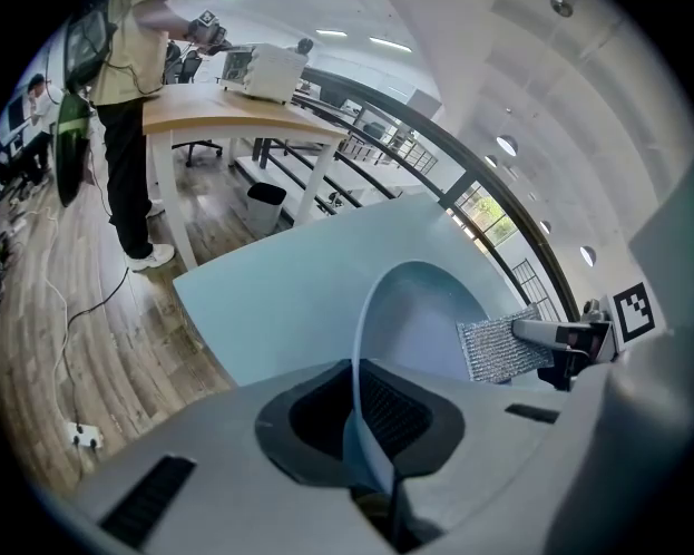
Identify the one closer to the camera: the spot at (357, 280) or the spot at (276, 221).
spot at (357, 280)

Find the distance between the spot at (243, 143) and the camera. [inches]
61.2

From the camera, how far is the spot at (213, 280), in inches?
4.1

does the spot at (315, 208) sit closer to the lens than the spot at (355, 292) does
no

